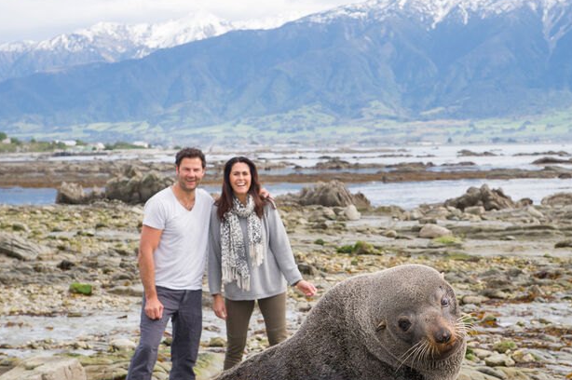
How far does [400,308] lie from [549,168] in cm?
7604

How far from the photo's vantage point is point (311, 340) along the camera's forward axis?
5505 millimetres

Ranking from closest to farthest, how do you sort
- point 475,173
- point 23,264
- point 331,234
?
point 23,264 < point 331,234 < point 475,173

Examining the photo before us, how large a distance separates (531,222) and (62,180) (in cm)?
5093

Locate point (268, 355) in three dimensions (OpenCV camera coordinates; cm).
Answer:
(-13, 123, 562)

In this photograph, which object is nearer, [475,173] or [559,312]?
[559,312]

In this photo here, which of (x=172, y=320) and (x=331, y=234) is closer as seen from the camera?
(x=172, y=320)

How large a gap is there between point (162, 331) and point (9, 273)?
1168 centimetres

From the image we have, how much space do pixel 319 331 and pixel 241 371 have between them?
0.66 m

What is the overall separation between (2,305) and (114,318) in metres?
2.52

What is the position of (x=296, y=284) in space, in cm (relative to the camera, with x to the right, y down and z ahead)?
(11, 96, 767)

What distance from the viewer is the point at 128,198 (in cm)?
4428

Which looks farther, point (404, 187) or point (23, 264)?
point (404, 187)

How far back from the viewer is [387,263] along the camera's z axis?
823 inches

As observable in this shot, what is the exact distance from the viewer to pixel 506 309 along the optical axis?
49.2ft

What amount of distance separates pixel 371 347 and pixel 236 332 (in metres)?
2.61

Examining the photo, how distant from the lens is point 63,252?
22089mm

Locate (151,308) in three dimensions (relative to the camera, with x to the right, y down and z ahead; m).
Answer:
(-1.22, 1.08, 7.00)

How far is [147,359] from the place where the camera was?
23.1 feet

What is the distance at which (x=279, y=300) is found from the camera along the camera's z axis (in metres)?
7.70

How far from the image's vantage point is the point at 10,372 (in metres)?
8.53

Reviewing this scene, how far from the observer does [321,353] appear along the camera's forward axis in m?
5.40

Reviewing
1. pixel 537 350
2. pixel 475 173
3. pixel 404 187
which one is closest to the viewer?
pixel 537 350
